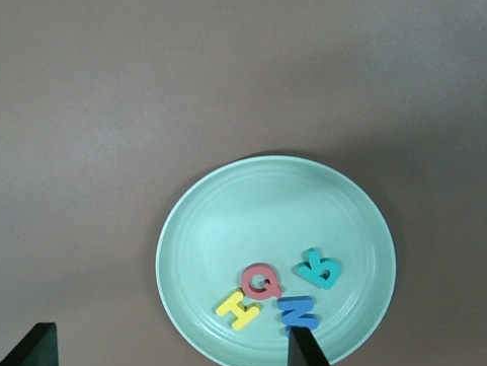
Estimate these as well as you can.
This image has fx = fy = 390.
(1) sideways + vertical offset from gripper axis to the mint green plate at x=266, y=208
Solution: right 7.0 centimeters and up 3.6 centimeters
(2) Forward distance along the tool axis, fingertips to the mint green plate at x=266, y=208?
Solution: 18.3 centimeters
